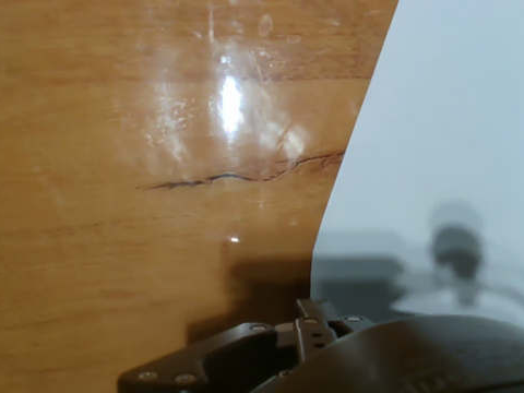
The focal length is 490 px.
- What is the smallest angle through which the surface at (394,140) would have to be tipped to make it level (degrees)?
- 0°
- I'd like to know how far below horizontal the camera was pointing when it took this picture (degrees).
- 87°
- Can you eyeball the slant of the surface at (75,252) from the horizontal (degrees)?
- 0°
